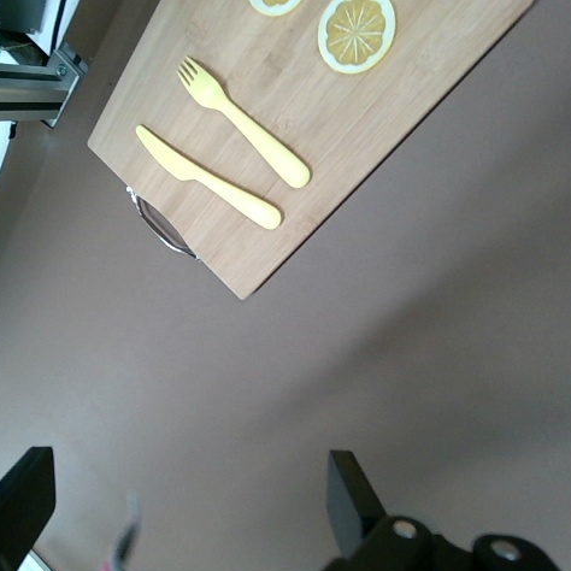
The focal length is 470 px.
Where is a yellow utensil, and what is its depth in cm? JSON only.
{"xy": [202, 86], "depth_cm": 41.6}
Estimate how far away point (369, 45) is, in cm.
35.6
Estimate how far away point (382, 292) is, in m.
0.429
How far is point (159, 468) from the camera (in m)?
0.635
